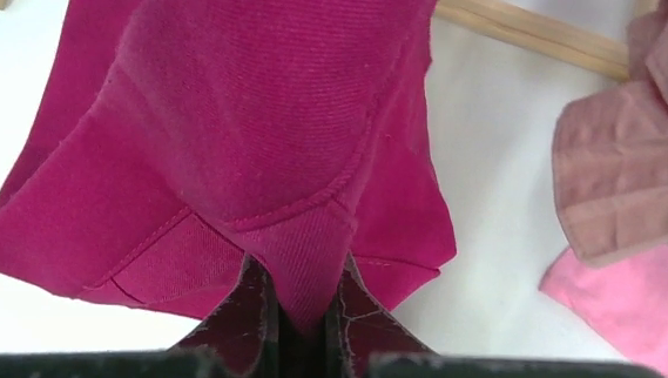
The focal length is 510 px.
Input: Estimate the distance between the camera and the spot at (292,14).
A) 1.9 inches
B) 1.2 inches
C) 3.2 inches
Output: C) 3.2 inches
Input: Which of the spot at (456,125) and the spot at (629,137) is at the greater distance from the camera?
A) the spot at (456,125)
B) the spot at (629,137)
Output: A) the spot at (456,125)
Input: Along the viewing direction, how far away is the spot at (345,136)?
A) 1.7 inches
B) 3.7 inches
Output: B) 3.7 inches
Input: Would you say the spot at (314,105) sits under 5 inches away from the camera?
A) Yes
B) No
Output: A) Yes
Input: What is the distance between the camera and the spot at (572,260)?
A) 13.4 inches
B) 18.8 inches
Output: B) 18.8 inches
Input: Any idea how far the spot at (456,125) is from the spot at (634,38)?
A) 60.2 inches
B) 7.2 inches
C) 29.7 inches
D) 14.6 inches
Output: B) 7.2 inches
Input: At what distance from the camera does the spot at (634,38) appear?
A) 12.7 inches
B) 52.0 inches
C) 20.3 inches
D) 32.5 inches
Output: A) 12.7 inches
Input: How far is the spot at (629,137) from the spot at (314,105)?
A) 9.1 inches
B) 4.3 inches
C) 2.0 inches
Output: A) 9.1 inches
